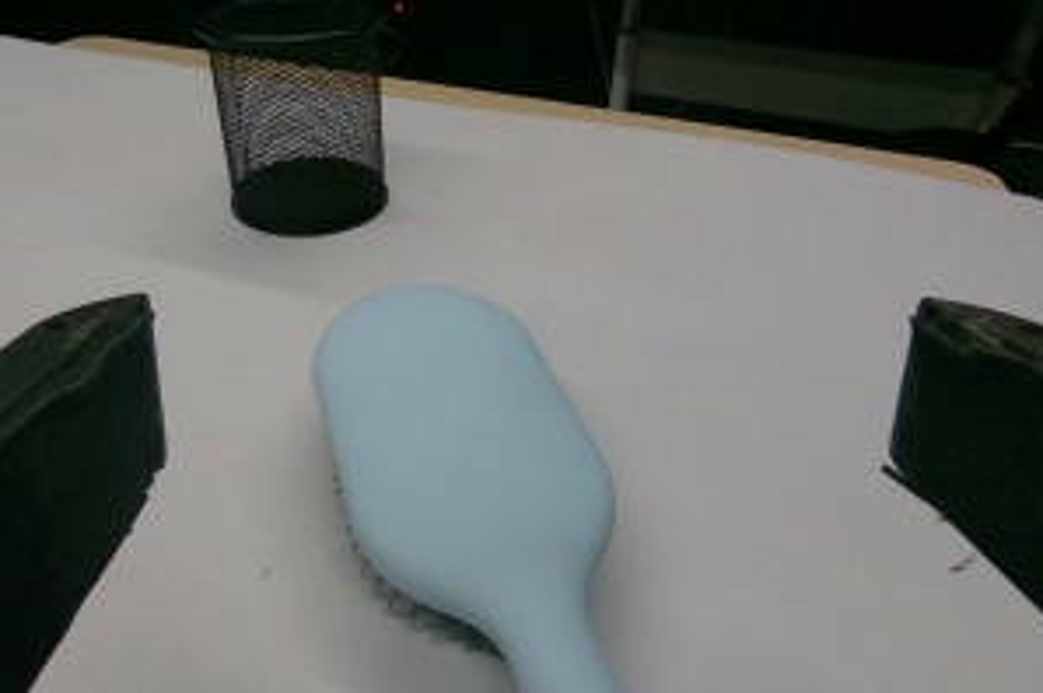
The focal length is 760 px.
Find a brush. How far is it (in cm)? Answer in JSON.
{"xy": [470, 456], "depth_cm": 20.0}
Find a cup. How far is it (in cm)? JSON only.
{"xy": [299, 113], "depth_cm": 34.5}
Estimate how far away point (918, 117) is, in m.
1.604
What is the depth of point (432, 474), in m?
0.196
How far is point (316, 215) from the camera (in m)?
0.373
